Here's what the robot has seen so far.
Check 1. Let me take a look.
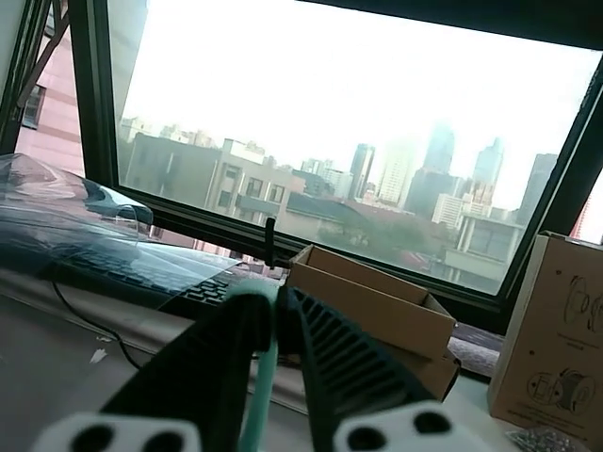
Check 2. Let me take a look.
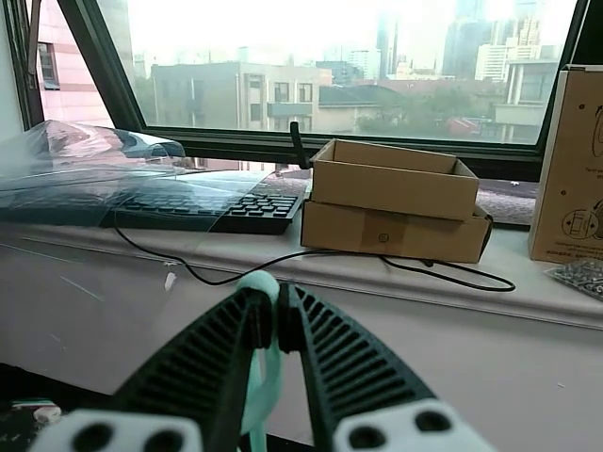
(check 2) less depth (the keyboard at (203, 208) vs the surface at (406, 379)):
the surface at (406, 379)
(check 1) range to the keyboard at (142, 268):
43.2cm
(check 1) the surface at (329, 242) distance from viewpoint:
67.9cm
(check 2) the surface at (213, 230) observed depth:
43.6cm
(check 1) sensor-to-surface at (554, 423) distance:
35.5cm
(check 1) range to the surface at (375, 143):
61.7cm
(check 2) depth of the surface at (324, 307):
11.8cm
